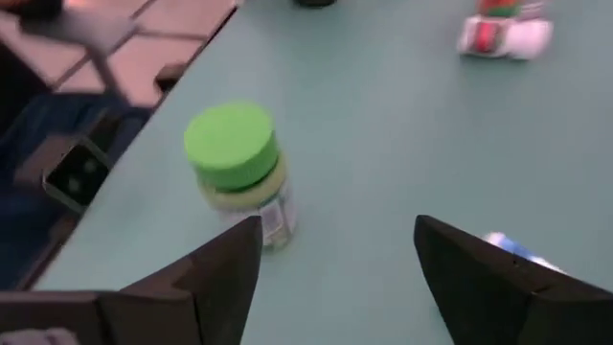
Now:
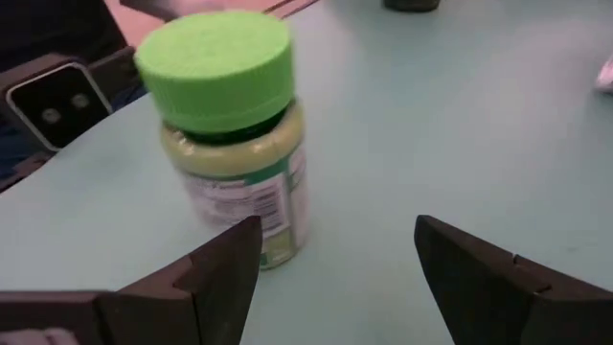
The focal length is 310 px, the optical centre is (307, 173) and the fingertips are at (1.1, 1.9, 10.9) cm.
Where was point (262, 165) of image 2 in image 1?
[265, 196]
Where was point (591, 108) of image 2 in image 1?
[458, 69]
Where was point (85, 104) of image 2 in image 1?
[94, 169]
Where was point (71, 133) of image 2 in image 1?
[91, 193]
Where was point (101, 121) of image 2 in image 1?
[107, 176]
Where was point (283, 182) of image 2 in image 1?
[278, 202]
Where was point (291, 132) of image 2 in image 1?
[279, 175]
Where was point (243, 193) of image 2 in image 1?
[256, 212]
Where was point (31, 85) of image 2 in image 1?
[55, 168]
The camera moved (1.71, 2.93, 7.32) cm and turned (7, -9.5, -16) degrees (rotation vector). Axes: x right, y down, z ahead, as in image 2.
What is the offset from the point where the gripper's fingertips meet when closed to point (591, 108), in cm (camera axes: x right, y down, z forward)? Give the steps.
In image 1: (458, 69)
Lens distortion: small
With the camera's turn undone = (458, 69) rotated by (-7, 9.5, 16) degrees = (543, 157)
Disparity in y = 157 - 108 = 49 px
Pixels from centre = 157 - 173 = -16 px
Depth = (focal length * move down - pixels from centre * move ahead) / disparity = (310 * 2.93 - (-16) * 7.32) / 49 = (908.3 - (-117.12)) / 49 = 1025.42 / 49 = 20.9 cm
Right of the camera ~ 19.4 cm
Down from the camera ~ -4.4 cm
From the fingertips = (right, down, depth) - fingertips = (19.4, -4.4, 20.9) - (1.1, 1.9, 10.9) = (18.3, -6.3, 10.0) cm
Between the fingers? no
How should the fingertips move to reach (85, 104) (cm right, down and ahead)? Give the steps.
In image 1: (94, 169)
Lens distortion: small
With the camera's turn undone = (94, 169) rotated by (-7, 9.5, 16) degrees = (166, 159)
Disparity in x = 166 - 85 = 81 px
Pixels from centre = 166 - 307 = -141 px
Depth = (focal length * move right - pixels from centre * move ahead) / disparity = (310 * 1.71 - (-141) * 7.32) / 81 = (530.1 - (-1032.12)) / 81 = 1562.22 / 81 = 19.3 cm
Right of the camera ~ -14.0 cm
Down from the camera ~ -4.4 cm
From the fingertips = (right, down, depth) - fingertips = (-14.0, -4.4, 19.3) - (1.1, 1.9, 10.9) = (-15.1, -6.3, 8.4) cm
Between the fingers? no
